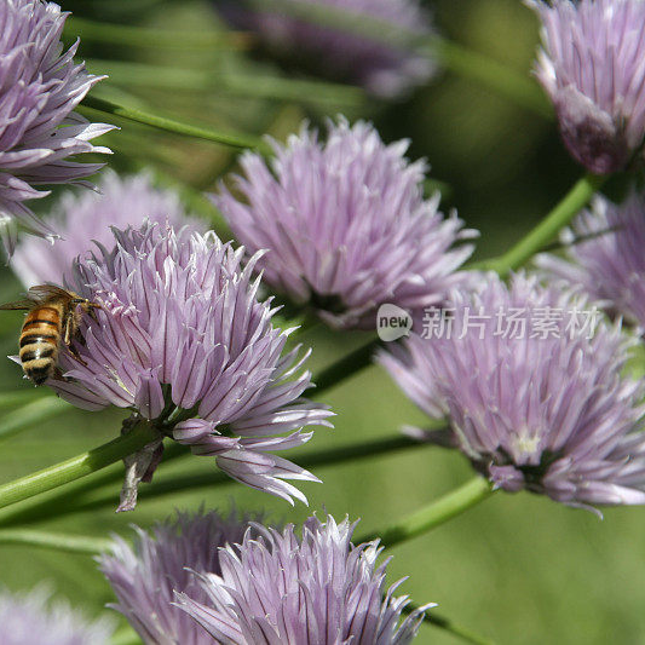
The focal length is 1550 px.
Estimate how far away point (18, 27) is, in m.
0.176
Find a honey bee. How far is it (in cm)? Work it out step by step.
Pixel: (47, 328)
Endpoints: (33, 381), (58, 287)
Size in pixels = √((58 − 33)² + (381 − 287)²) = 97 px
Actual size ≈ 1.2 cm
Distance = focal length × actual size ÷ size in pixels = 1550 × 1.2 ÷ 97 = 19.2 cm
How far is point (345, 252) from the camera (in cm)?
21.0
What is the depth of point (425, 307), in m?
0.219
